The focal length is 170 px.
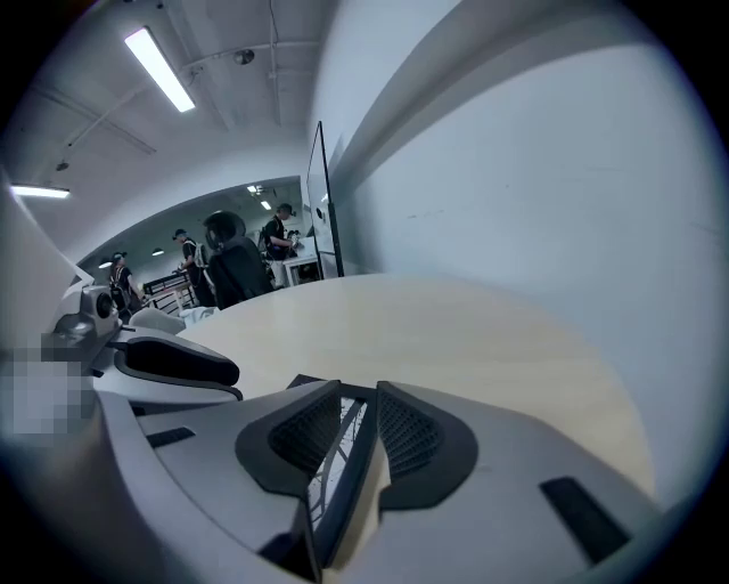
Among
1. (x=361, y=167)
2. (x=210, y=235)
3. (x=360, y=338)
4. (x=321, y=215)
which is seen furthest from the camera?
(x=321, y=215)

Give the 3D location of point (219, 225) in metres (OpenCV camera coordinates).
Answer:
(-0.694, -0.312, 0.645)

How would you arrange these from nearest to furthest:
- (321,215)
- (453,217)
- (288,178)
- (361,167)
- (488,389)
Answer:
(488,389) → (453,217) → (361,167) → (321,215) → (288,178)

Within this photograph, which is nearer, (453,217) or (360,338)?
(360,338)

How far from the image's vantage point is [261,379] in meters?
0.232

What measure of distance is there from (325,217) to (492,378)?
1.271 metres

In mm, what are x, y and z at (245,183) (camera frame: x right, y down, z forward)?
(-1908, -1725, 2154)

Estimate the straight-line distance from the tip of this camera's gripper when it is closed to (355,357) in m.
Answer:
0.173

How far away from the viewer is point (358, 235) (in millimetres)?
1569

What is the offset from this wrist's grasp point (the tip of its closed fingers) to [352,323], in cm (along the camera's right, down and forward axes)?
(-2.0, 2.1, 27.6)

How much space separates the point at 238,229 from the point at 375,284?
685 millimetres

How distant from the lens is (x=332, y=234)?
1081 millimetres

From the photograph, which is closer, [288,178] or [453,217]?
[453,217]

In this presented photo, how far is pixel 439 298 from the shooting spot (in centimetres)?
43.5

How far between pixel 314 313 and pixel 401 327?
0.251 metres

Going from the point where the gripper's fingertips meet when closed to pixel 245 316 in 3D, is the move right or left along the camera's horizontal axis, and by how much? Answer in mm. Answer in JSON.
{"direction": "left", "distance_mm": 387}

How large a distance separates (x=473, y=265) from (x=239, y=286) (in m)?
1.164

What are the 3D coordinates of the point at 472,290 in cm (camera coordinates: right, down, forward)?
(31.3, -0.1, 45.1)

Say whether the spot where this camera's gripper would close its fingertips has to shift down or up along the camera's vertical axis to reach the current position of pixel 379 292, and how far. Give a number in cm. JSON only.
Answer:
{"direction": "up", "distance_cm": 4.6}

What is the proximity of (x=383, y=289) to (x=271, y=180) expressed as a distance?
3.013m

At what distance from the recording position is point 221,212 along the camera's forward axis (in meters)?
0.616

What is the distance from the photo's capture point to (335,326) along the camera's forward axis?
0.378 meters

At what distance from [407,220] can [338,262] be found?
0.506 metres

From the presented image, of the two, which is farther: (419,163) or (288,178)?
(288,178)

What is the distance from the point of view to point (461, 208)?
49.6cm

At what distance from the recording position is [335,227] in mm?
1045

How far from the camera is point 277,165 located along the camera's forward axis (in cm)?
223.6
